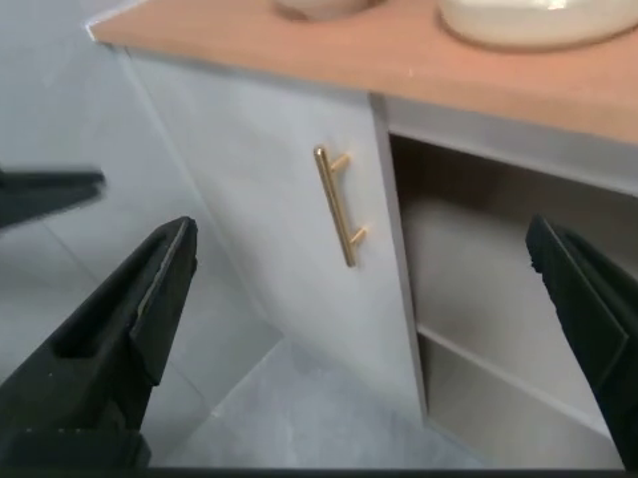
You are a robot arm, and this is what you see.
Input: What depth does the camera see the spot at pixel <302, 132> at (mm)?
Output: about 410mm
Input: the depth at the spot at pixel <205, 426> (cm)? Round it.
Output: about 97cm
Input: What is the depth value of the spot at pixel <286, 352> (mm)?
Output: about 1040mm
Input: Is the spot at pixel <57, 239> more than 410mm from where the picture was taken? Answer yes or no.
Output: yes
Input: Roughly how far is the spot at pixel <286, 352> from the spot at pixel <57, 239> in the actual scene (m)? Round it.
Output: about 0.58m
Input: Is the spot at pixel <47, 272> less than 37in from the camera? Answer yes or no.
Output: yes
